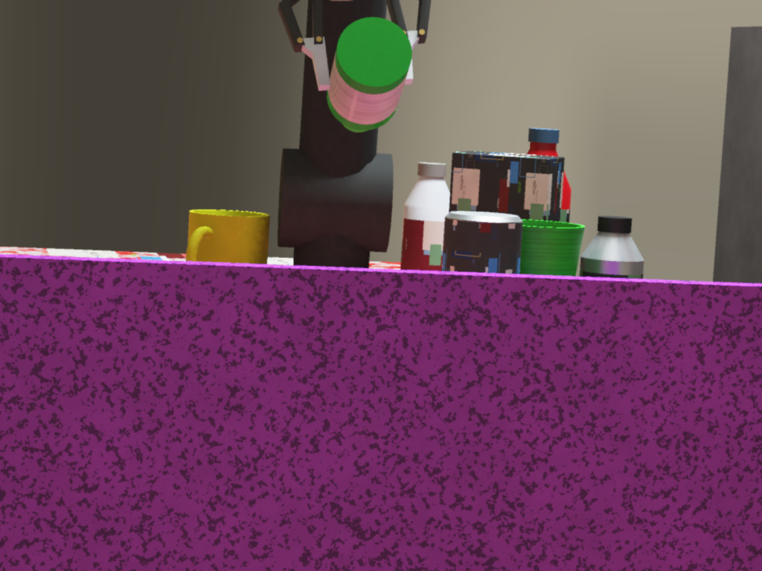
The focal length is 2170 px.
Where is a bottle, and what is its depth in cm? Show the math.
Position in the image: (368, 73)
Endpoints: (332, 66), (403, 83)
Size in the image = sqrt((403 - 332)^2 + (83 - 66)^2) = 73 px
Physical size ≈ 5.6 cm
Depth = focal length * physical size / size in the image = 2170 * 5.6 / 73 = 166.5 cm
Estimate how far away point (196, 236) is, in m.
2.03
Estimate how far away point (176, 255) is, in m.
2.65
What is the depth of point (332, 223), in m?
2.02
